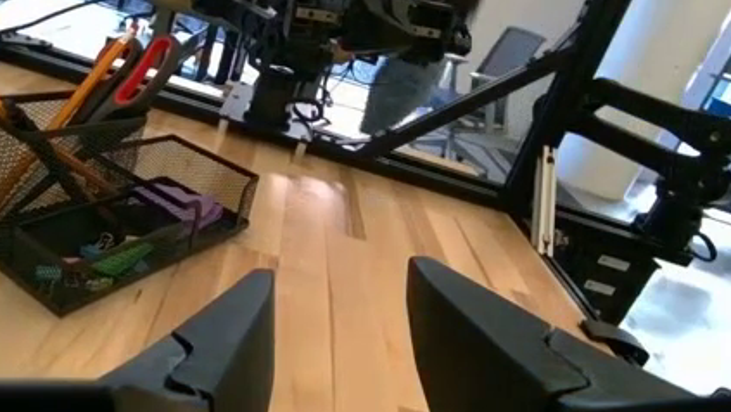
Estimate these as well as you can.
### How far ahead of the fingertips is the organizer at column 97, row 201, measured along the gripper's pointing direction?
Moving straight along its axis, the tool tip reaches the level of the organizer at column 97, row 201 after 28.1 cm.

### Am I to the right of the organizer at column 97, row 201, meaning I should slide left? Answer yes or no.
Yes

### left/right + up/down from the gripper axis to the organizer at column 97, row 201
In gripper coordinates, pointing the fingers straight at the organizer at column 97, row 201 calls for a shift of 15.5 cm to the left and 9.2 cm down.

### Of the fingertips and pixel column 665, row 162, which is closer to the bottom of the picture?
The fingertips are closer to the bottom edge than pixel column 665, row 162.

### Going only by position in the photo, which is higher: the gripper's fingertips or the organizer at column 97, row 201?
The organizer at column 97, row 201 is higher in the photo.

